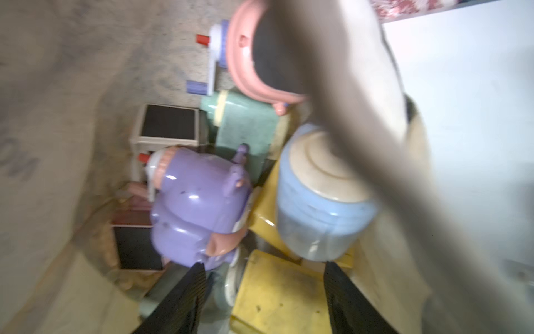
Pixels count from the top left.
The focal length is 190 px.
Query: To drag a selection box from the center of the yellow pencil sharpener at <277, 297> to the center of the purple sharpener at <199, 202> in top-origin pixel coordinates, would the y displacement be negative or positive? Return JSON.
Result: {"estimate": "negative"}
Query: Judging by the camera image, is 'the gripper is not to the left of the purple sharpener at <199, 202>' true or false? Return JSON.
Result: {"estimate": "true"}
